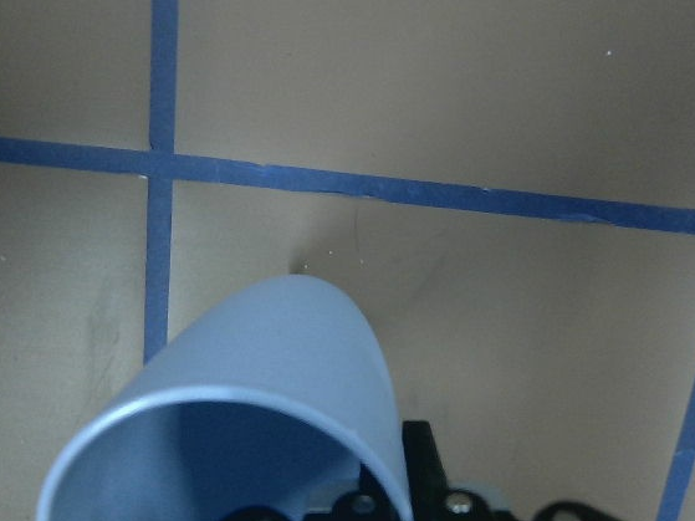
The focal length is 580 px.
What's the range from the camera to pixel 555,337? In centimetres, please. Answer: 24.2 cm
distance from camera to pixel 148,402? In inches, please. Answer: 4.6 in
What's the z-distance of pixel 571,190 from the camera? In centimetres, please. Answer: 22.6 cm
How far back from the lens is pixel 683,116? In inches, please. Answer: 8.5 in
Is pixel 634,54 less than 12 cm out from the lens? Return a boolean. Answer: False
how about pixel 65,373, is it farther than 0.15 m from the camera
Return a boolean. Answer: True
